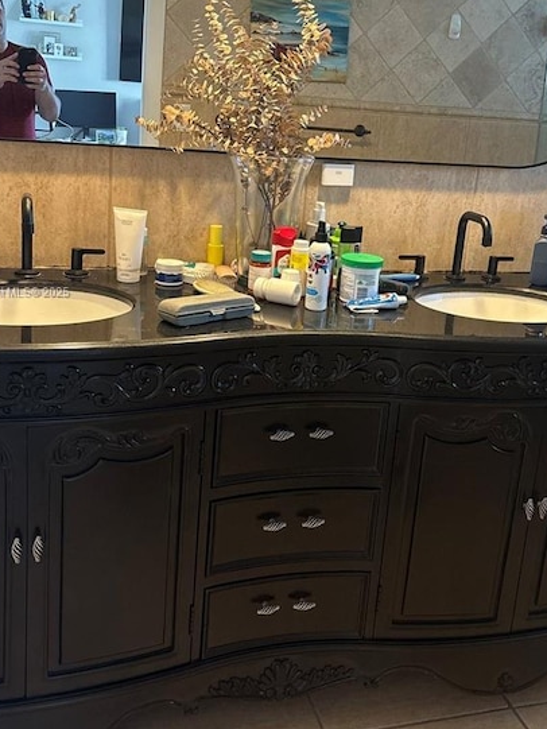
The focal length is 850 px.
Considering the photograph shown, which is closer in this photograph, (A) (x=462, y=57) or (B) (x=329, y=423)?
(B) (x=329, y=423)

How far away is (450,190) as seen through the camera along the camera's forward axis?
7.17ft

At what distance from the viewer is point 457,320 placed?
1794 mm

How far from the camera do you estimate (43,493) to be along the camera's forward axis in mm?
1575

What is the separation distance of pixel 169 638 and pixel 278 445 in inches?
17.8

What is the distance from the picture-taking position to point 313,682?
191cm

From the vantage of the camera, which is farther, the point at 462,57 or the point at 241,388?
the point at 462,57

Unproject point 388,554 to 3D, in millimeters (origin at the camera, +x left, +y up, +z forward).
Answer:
(-249, -406, 1846)

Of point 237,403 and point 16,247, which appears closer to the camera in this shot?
point 237,403

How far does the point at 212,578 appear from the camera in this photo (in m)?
1.77

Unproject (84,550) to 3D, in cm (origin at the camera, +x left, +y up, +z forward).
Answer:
(35, -35, 165)

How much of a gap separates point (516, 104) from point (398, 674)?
58.5 inches

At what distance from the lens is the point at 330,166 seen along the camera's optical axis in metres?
2.06

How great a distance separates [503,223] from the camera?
2.26 metres

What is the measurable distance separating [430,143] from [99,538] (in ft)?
4.09

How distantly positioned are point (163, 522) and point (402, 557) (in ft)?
1.73

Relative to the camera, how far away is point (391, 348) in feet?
5.49

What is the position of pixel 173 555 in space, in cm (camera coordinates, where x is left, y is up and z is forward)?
(20, -37, 172)

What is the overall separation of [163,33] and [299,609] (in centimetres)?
129

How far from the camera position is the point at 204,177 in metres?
2.01

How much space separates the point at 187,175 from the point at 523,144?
91 centimetres
